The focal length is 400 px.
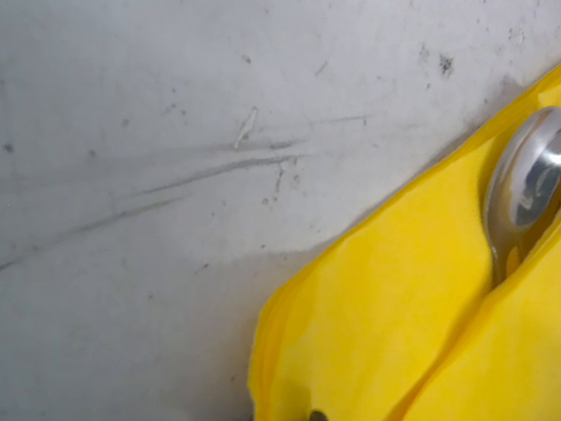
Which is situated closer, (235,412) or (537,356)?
(235,412)

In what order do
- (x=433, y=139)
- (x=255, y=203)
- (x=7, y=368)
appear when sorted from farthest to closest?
(x=433, y=139) → (x=255, y=203) → (x=7, y=368)

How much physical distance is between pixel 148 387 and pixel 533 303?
0.408 ft

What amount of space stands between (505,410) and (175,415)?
0.357 feet

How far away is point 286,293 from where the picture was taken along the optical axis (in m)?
0.10

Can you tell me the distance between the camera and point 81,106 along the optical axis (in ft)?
0.25

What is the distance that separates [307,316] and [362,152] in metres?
0.04

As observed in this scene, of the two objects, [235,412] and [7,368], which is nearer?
[7,368]

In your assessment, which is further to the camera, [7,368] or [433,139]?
[433,139]

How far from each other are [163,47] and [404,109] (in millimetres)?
68

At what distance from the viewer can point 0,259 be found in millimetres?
72

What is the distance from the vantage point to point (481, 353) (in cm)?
12.6

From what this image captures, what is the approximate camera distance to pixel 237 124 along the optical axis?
92mm

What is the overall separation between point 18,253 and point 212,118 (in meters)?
0.04

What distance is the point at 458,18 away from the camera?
0.12 m

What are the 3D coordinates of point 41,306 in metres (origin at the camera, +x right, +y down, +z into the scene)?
(-0.044, 0.016, 0.076)

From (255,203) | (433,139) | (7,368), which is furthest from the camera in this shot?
(433,139)

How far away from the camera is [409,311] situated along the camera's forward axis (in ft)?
0.38

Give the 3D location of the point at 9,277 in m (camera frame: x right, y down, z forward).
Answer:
(-0.048, 0.011, 0.073)

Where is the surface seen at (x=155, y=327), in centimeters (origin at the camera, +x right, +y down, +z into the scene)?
(-2.6, 2.3, 8.6)

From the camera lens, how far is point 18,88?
0.07 metres

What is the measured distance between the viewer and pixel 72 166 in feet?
0.25
